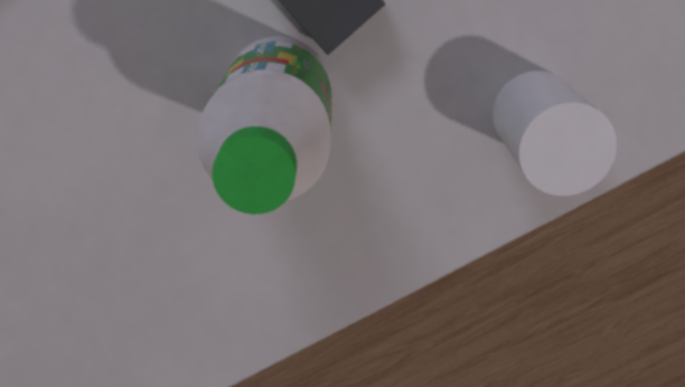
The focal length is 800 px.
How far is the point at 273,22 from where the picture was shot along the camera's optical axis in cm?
40.0

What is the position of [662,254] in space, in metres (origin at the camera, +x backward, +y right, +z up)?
(-1.479, 0.601, -0.115)

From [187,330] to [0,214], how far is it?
4.73 inches

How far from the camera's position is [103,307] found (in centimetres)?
45.7

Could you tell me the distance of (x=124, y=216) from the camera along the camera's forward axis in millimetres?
438

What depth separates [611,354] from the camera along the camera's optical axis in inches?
61.25

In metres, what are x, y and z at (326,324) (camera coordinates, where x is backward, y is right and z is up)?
(-0.462, -0.009, -0.076)

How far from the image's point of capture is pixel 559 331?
5.043 feet

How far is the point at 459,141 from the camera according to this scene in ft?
1.39

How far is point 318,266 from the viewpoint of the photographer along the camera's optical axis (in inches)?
17.68

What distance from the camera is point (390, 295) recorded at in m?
0.46
